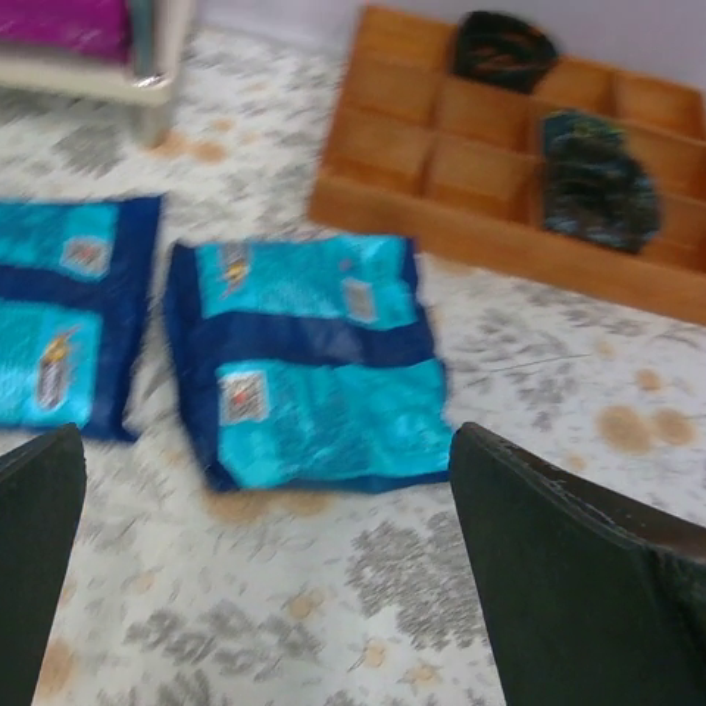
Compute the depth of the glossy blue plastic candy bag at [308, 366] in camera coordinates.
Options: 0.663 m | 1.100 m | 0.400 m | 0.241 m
0.400 m
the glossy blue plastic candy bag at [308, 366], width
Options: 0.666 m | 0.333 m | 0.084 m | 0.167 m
0.167 m
